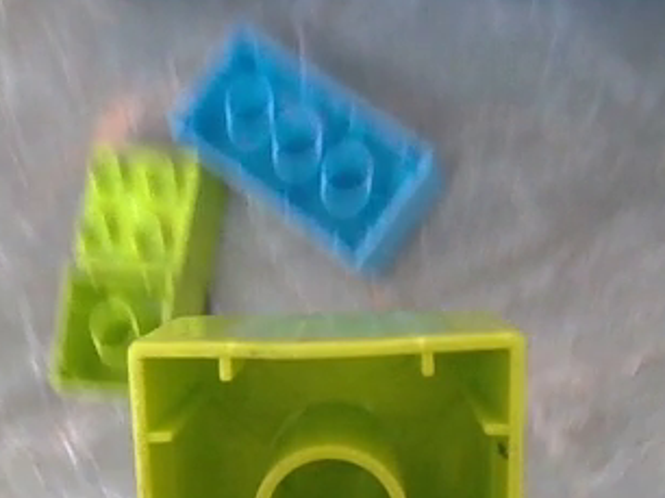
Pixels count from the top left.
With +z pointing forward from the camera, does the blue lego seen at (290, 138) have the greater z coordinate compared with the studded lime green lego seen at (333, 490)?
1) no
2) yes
2)
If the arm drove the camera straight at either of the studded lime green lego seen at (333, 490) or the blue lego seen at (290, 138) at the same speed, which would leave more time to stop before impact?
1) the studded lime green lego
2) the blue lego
2)
